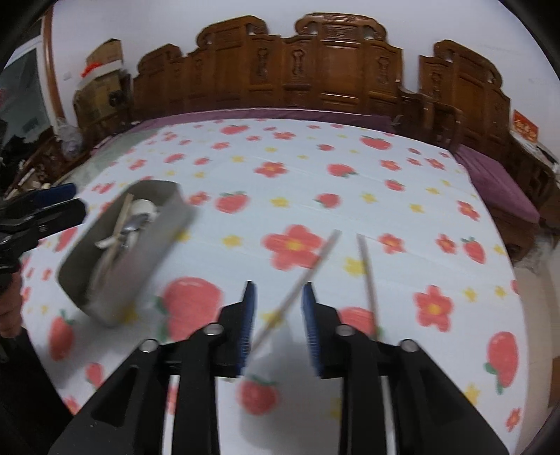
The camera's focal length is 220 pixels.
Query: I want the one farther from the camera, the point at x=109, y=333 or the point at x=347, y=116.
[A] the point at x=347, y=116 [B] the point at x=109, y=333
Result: [A]
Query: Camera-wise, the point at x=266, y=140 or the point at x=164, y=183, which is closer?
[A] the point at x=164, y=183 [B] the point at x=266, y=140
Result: [A]
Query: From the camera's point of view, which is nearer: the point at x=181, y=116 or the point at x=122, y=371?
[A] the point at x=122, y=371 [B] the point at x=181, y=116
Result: [A]
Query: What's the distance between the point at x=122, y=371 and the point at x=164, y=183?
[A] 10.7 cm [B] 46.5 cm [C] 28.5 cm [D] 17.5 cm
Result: [C]
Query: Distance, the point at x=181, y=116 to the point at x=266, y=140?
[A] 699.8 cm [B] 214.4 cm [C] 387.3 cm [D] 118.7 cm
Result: [D]
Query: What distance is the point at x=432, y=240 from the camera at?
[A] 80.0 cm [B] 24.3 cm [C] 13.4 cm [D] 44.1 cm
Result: [B]
